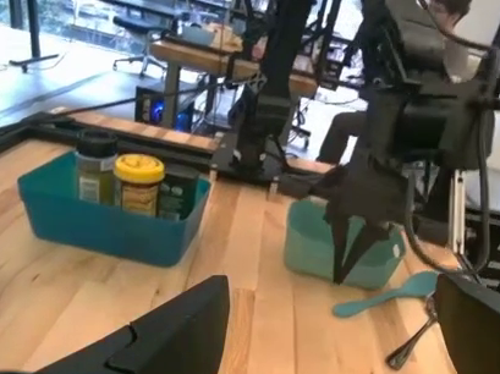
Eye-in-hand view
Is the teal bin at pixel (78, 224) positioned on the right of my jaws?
no
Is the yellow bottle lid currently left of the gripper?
yes
